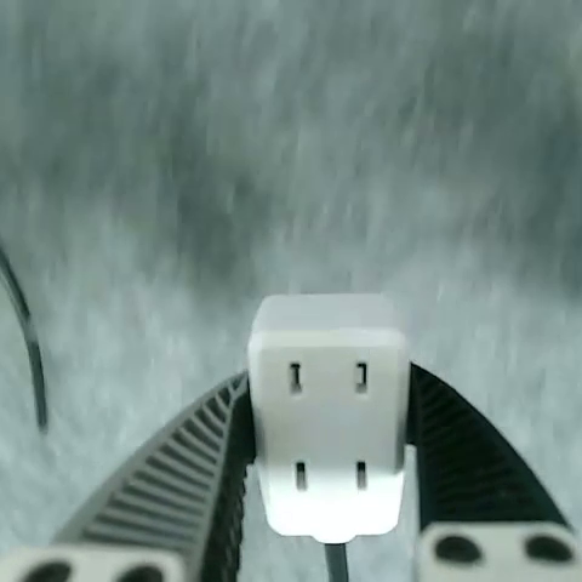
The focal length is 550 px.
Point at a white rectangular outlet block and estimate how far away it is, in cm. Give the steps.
Location: (327, 354)
Edge pixels: (255, 418), (405, 418)
Size in the image = 405 - 255 = 150 px
Real size ≈ 3.0 cm
Distance from the camera = focal length * real size / size in the image = 550 * 3.0 / 150 = 11.0 cm
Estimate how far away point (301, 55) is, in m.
0.167
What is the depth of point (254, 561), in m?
0.245
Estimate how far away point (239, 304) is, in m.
0.198
